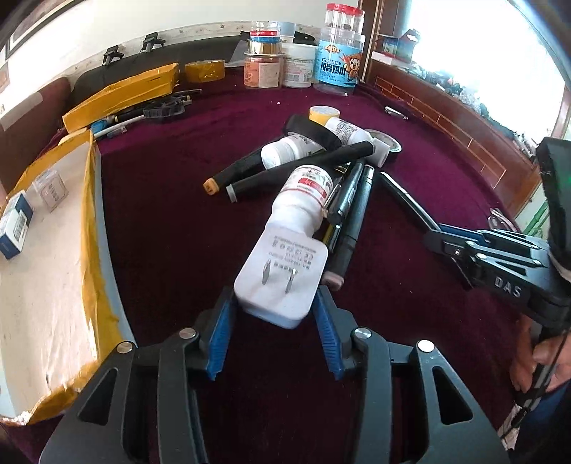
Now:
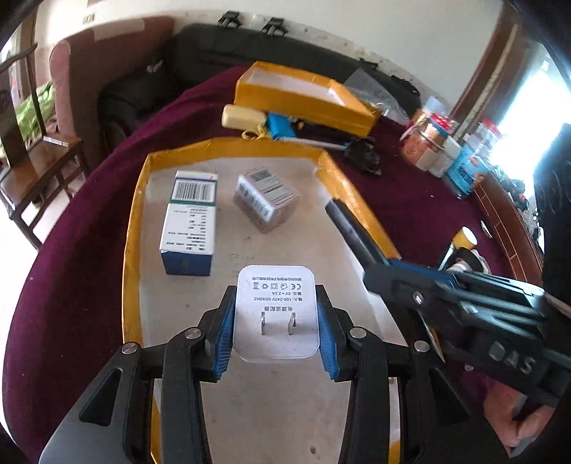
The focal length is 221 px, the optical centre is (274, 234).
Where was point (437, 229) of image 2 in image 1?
[272, 125]
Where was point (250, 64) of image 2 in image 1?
hidden
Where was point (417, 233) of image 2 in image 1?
[221, 140]
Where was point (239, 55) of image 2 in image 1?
hidden
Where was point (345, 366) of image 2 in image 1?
on the gripper
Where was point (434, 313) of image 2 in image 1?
on the gripper
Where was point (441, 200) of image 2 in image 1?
[300, 101]
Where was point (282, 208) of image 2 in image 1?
[46, 187]
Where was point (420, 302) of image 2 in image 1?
on the gripper
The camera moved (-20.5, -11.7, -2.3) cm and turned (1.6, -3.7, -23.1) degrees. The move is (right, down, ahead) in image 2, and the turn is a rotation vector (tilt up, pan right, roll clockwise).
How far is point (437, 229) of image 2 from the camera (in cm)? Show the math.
Match in image 1: (272, 125)
Lens distortion: too large to triangulate
Depth ≈ 29.7 cm
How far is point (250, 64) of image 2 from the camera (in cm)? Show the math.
Match in image 1: hidden, so can't triangulate
Depth ≈ 106.9 cm
